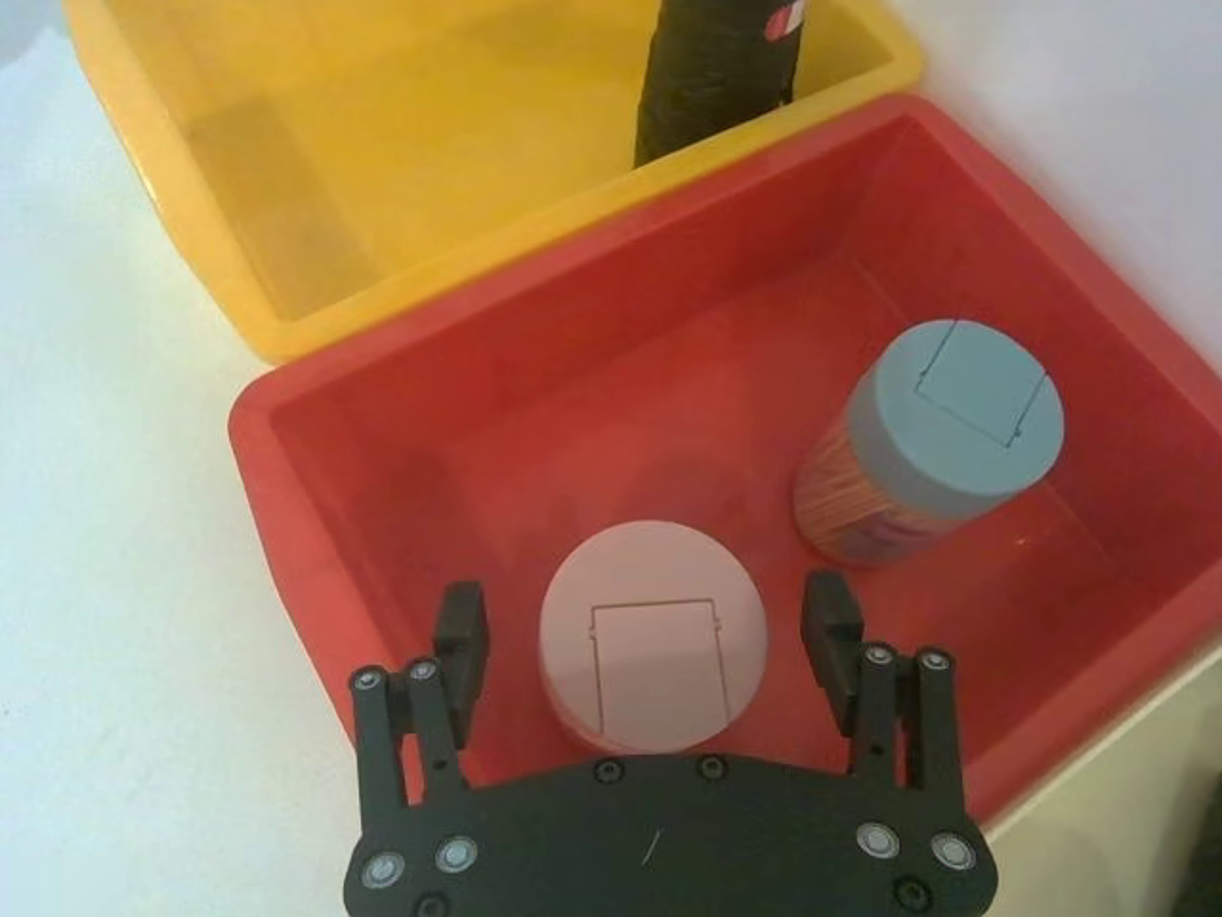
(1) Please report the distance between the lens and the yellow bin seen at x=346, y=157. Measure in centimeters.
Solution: 30.2 centimeters
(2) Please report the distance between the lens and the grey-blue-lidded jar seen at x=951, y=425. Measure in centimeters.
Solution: 18.3 centimeters
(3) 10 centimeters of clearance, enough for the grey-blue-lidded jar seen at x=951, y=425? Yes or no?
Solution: Yes
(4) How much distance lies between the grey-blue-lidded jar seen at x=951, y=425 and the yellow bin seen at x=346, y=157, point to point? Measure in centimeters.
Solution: 25.2 centimeters
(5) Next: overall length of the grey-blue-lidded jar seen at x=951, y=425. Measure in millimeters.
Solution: 86 millimeters
